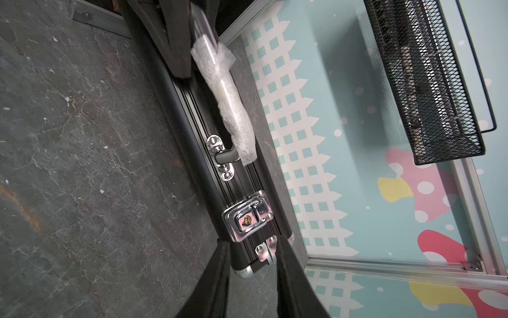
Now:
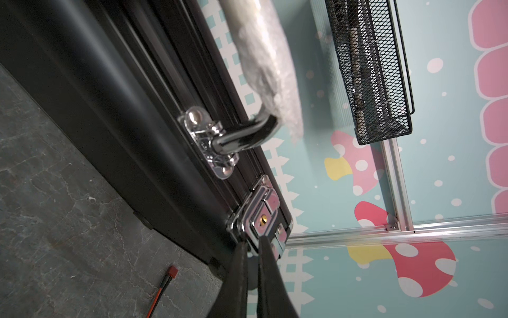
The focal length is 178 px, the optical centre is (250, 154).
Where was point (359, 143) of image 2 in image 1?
[416, 163]
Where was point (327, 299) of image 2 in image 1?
out of view
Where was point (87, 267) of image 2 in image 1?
[169, 246]
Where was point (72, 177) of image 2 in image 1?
[164, 180]
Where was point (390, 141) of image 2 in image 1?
[463, 161]
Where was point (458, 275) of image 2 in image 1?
out of view
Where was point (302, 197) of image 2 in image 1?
[351, 217]
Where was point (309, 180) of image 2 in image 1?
[359, 200]
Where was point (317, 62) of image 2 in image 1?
[367, 78]
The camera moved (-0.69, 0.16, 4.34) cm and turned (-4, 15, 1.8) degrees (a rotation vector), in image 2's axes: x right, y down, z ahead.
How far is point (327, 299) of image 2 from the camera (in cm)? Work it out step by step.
Match in image 1: out of view, so can't triangulate
Depth by eye ≈ 44.4 cm
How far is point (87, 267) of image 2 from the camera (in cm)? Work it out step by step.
Match in image 1: (169, 246)
Lens distortion: small, but non-square pixels can throw off triangulation
Depth by eye ≈ 19.2 cm
